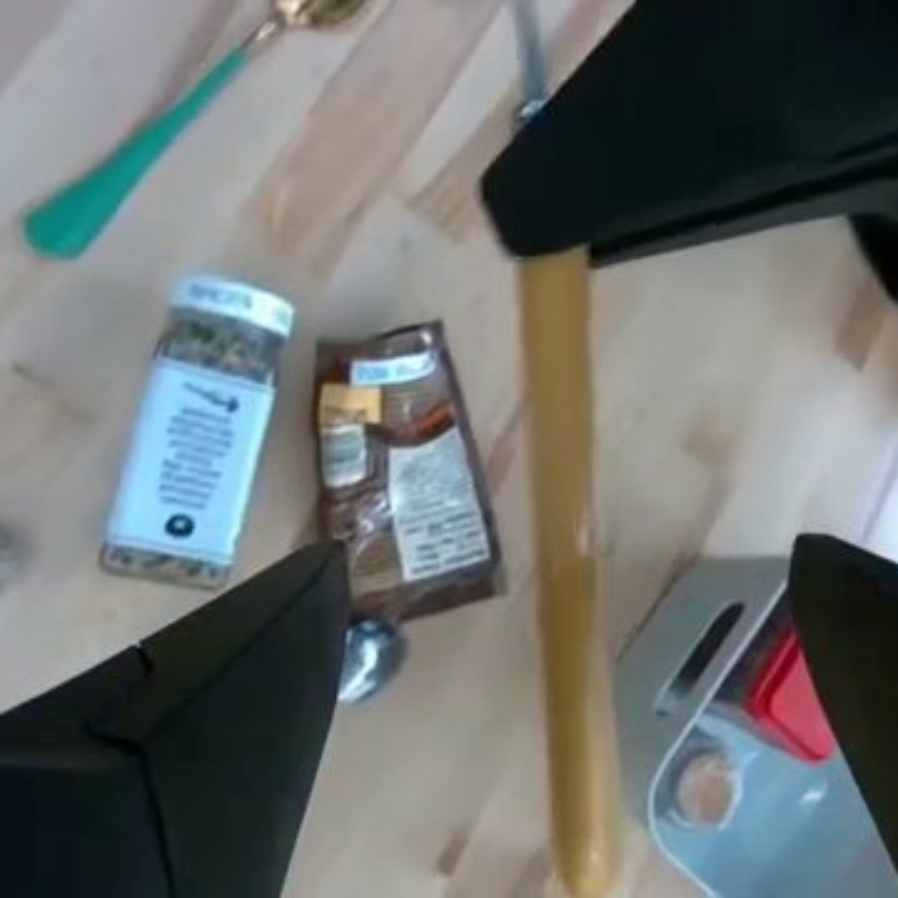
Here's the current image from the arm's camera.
1. How wide is the brown food packet located at 405,495 where the fingers would close on it?
[A] 1 inch
[B] 3 inches
B
2. i need the depth for the spice jar located at 198,450
[A] 5 inches
[B] 22 inches
[C] 11 inches
[D] 46 inches
C
3. Wider than 3.8 inches? I mean the spice jar located at 198,450.
[A] No
[B] Yes
A
4. I'd like the real length of the spice jar located at 198,450, please.
[A] 4 inches
[B] 2 inches
A
